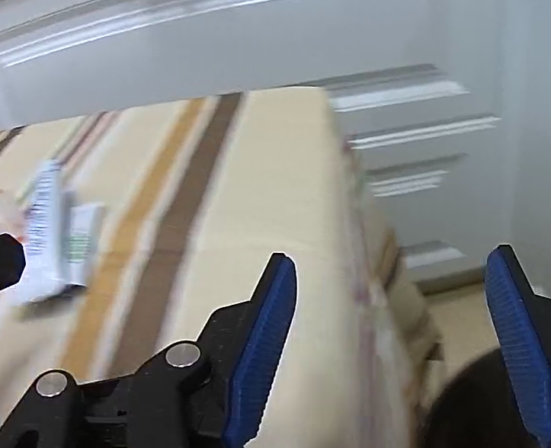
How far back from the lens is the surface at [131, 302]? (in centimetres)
24.7 centimetres from the camera.

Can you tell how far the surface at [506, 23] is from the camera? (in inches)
20.1 inches, roughly.

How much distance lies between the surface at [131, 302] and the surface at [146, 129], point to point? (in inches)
Roughly 8.4 inches.

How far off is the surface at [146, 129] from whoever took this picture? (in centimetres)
The depth is 41.4 centimetres.

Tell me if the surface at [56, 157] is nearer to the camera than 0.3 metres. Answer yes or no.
No.

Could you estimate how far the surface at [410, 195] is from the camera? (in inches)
Roughly 27.2 inches.

